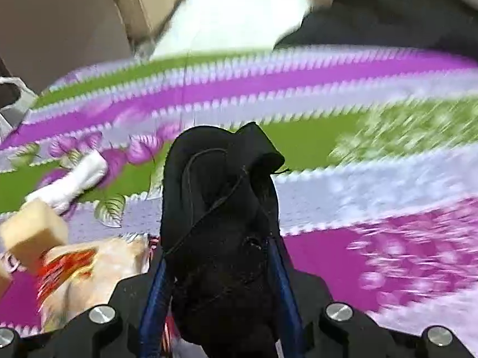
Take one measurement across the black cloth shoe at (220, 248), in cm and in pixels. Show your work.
Real size ≈ 3.3 cm
Edges: (162, 247), (266, 250)
Size in pixels = sqrt((266 - 162)^2 + (250 - 247)^2) = 104 px
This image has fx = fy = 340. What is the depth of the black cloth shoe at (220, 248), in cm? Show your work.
Distance from the camera = focal length * real size / size in pixels = 340 * 3.3 / 104 = 10.8 cm
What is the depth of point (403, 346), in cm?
6.7
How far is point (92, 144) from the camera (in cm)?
32.4
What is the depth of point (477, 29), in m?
0.776
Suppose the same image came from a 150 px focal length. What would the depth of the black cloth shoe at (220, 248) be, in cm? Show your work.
Distance from the camera = focal length * real size / size in pixels = 150 * 3.3 / 104 = 4.8 cm
